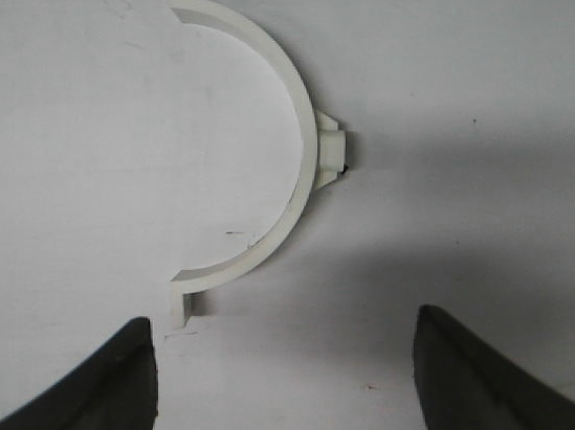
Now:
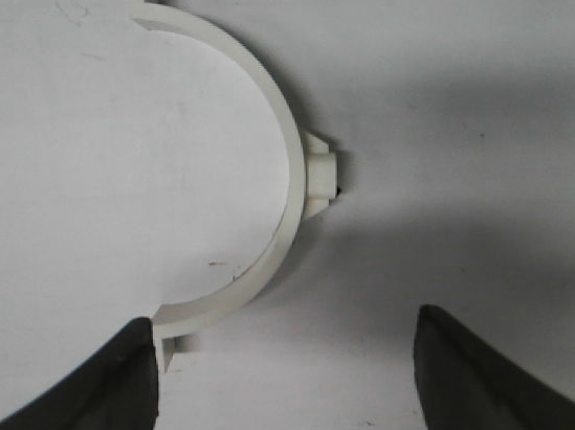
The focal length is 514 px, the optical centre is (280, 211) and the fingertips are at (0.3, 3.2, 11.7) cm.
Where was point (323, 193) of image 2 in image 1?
[332, 166]
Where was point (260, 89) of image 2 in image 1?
[279, 76]
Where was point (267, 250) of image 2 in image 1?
[280, 221]
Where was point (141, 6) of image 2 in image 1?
out of view
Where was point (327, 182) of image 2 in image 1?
[336, 156]
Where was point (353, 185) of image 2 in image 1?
[359, 163]
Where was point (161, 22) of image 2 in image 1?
[199, 12]
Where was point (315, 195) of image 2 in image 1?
[326, 167]
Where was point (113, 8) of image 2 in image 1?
[153, 5]
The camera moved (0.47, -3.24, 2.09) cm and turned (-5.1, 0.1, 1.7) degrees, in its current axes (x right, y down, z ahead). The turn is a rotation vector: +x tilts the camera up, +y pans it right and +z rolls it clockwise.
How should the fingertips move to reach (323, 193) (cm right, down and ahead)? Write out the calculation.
Match in image 1: (332, 166)
Lens distortion: small
Without the rotation = (332, 166) rotated by (5.1, -0.1, -1.7) degrees = (330, 118)
Disparity in y = 118 − 193 = -75 px
Pixels from centre = 118 − 211 = -93 px
Depth = (focal length × move down − pixels from centre × move ahead) ÷ disparity = (514 × (-3.24) − (-93) × 2.09) ÷ (-75) = (-1665.36 − (-194.37)) ÷ (-75) = -1470.99 ÷ (-75) = 19.6 cm
Right of the camera = (x − centre x) × depth ÷ focal length = (323 − 280) × 19.6 ÷ 514 = 1.6 cm
Down from the camera = (y − centre y) × depth ÷ focal length = (193 − 211) × 19.6 ÷ 514 = -0.7 cm
From the fingertips = (right, down, depth) − fingertips = (1.6, -0.7, 19.6) − (0.3, 3.2, 11.7) = (1.3, -3.9, 7.9) cm
Between the fingers? no
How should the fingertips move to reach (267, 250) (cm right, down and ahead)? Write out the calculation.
Match in image 1: (280, 221)
Lens distortion: small
Without the rotation = (280, 221) rotated by (5.1, -0.1, -1.7) degrees = (279, 175)
Disparity in y = 175 − 250 = -75 px
Pixels from centre = 175 − 211 = -36 px
Depth = (focal length × move down − pixels from centre × move ahead) ÷ disparity = (514 × (-3.24) − (-36) × 2.09) ÷ (-75) = (-1665.36 − (-75.24)) ÷ (-75) = -1590.12 ÷ (-75) = 21.2 cm
Right of the camera = (x − centre x) × depth ÷ focal length = (267 − 280) × 21.2 ÷ 514 = -0.5 cm
Down from the camera = (y − centre y) × depth ÷ focal length = (250 − 211) × 21.2 ÷ 514 = 1.6 cm
From the fingertips = (right, down, depth) − fingertips = (-0.5, 1.6, 21.2) − (0.3, 3.2, 11.7) = (-0.8, -1.6, 9.5) cm
Between the fingers? no
